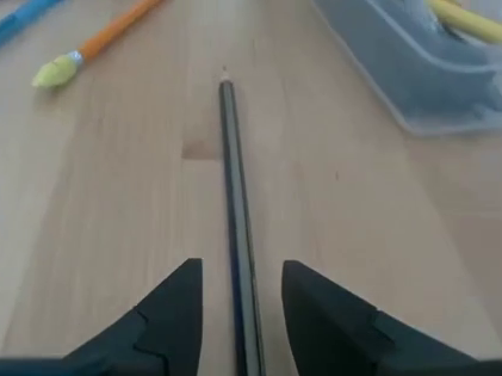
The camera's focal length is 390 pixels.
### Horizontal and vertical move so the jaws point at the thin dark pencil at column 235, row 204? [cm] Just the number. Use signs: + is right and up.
-0.3, 1.0

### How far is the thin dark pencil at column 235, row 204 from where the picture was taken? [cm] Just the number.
14.1

